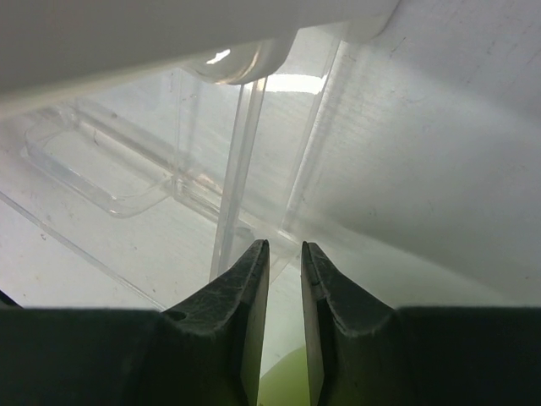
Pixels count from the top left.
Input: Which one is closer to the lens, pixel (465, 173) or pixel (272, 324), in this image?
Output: Pixel (465, 173)
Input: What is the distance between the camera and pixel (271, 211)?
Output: About 178 mm
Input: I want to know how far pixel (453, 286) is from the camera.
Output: About 146 mm
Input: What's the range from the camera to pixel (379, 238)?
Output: About 154 mm
